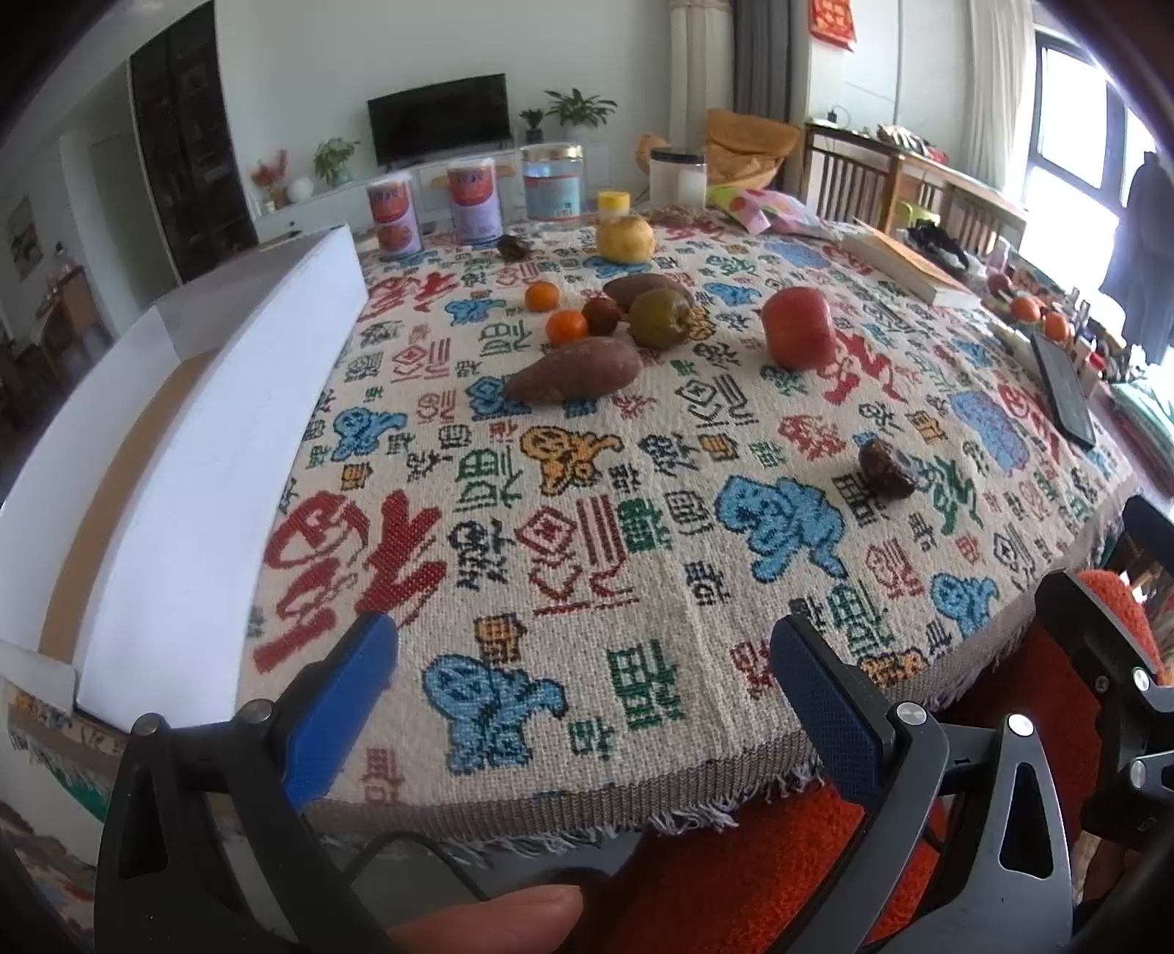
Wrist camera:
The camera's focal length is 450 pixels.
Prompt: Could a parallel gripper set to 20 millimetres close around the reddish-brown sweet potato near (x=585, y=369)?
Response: no

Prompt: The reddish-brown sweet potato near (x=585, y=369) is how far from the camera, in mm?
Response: 279

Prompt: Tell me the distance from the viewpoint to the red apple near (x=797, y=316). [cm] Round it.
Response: 28

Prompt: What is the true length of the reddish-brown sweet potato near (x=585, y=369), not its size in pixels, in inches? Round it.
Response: 4

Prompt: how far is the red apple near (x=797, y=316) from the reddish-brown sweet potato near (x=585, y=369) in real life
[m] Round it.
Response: 0.16

